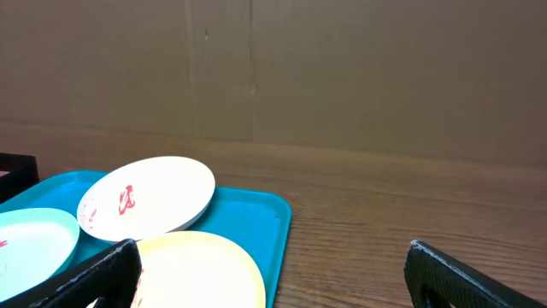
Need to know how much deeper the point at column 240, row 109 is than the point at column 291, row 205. approximately 20.4 cm
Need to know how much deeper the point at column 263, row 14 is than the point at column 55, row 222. approximately 17.9 cm
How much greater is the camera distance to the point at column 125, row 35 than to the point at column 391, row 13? approximately 12.0 cm
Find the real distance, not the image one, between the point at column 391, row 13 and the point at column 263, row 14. approximately 23.6 cm
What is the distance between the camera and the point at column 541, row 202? approximately 43.8 cm
